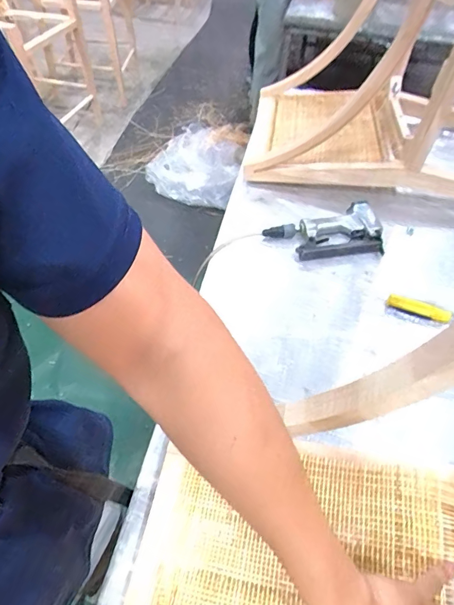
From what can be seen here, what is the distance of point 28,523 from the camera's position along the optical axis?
33.8cm

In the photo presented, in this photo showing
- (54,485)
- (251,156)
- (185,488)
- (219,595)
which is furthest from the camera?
(251,156)

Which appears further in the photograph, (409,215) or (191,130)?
(191,130)

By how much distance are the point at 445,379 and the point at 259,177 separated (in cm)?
76.5

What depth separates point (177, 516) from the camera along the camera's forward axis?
506 mm

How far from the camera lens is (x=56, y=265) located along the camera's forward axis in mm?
207

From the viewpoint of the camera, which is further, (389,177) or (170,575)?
(389,177)

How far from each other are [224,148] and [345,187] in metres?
1.360

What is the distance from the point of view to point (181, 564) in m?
0.476

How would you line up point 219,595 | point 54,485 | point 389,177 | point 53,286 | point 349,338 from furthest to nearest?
point 389,177
point 349,338
point 219,595
point 54,485
point 53,286

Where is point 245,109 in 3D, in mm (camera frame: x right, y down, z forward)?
(118, -1213, 2549)

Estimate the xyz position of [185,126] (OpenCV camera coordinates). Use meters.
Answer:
(-0.262, -1.102, 2.540)

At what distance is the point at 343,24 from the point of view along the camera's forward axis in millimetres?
1565

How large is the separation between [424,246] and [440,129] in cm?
46.0

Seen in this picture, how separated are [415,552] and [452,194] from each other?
30.01 inches

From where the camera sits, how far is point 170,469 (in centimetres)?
54.3

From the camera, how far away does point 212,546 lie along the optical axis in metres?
0.484

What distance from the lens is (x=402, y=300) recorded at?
0.753 metres

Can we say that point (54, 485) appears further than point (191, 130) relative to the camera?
No

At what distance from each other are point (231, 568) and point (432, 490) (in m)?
0.247

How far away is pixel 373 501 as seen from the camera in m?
0.468

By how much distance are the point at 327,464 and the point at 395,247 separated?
20.48 inches

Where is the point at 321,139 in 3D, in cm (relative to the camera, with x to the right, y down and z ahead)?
(22.9, -39.3, 97.9)
